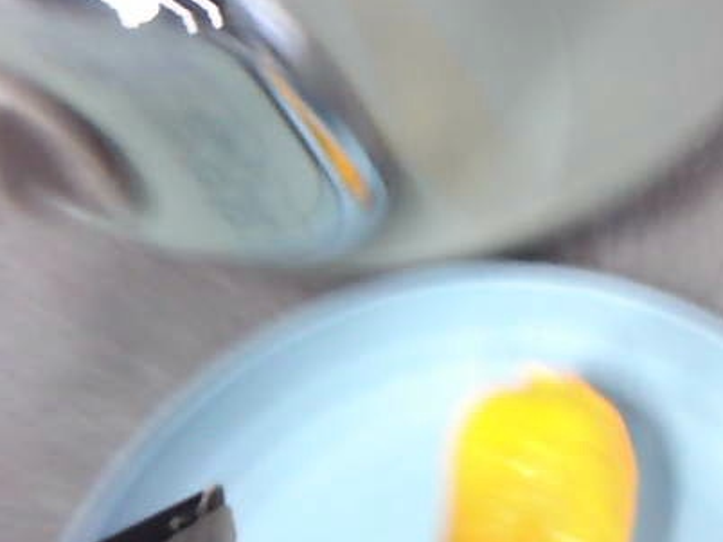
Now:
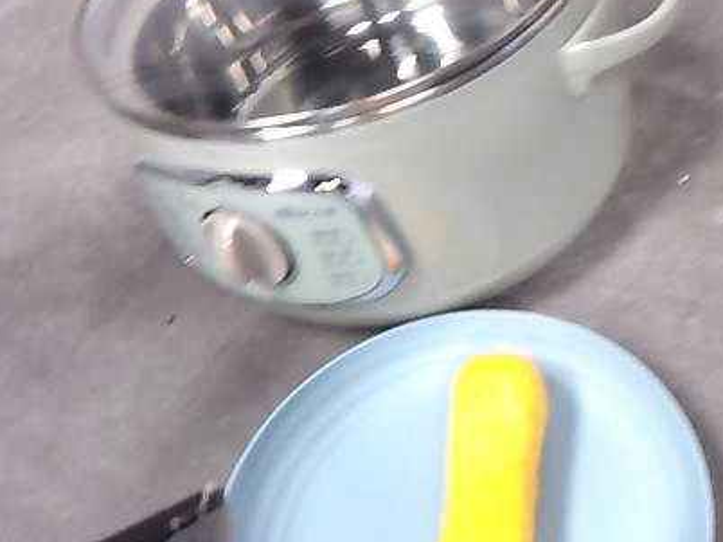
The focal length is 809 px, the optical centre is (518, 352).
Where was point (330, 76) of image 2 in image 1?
out of view
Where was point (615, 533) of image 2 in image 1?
out of view
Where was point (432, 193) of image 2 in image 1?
[443, 40]
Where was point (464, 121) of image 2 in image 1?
out of view
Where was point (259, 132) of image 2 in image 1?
out of view
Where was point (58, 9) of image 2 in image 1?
out of view
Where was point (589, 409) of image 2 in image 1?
[722, 485]
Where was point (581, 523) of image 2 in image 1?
out of view
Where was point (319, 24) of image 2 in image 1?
out of view
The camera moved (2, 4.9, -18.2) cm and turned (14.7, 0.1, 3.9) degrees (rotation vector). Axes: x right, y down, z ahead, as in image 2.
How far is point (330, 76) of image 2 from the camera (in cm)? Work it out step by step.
Match in image 1: out of view, so can't triangulate
Depth by eye ≈ 47.1 cm
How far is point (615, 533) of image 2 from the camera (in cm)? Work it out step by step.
Match in image 1: out of view, so can't triangulate
Depth by eye ≈ 32.3 cm
